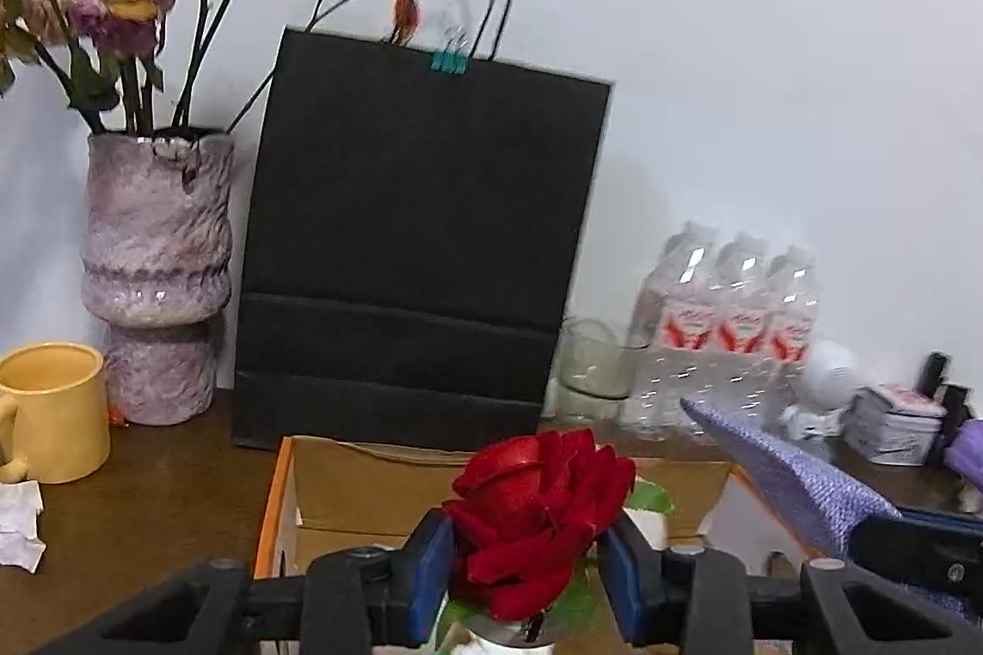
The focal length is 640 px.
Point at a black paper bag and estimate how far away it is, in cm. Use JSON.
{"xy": [412, 272], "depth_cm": 48.0}
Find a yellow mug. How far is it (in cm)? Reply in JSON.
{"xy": [46, 426], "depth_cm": 35.9}
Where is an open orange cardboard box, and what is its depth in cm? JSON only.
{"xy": [274, 521], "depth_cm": 30.7}
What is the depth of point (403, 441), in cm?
52.4
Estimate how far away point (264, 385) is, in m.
0.480
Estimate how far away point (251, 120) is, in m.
0.496
